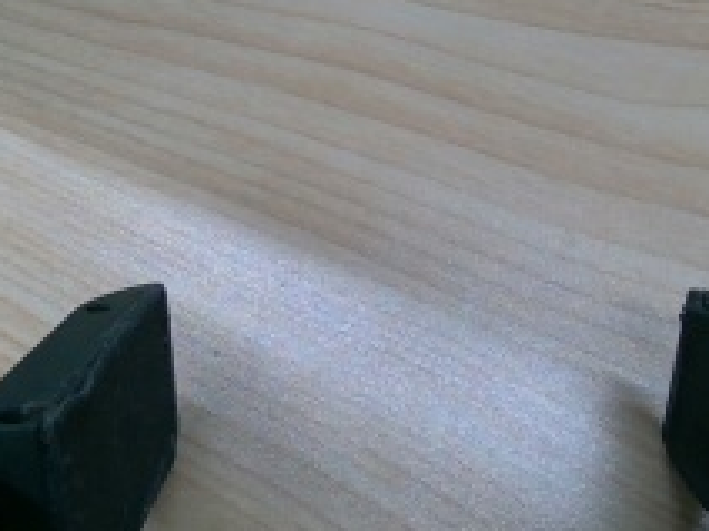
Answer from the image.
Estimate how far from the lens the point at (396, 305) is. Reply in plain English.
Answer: The point at (396, 305) lies at roughly 11.4 centimeters from the camera.
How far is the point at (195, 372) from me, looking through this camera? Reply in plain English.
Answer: The distance from the camera to the point at (195, 372) is 10.9 centimeters.
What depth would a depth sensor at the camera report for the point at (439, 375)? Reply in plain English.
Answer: The camera sees the point at (439, 375) at a depth of 10.8 centimeters.
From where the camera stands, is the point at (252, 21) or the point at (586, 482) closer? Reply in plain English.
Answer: Checking the point at (252, 21) against the point at (586, 482), the one with less depth is the point at (586, 482).
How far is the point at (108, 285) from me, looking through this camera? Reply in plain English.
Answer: The point at (108, 285) lies at roughly 11.7 centimeters from the camera.
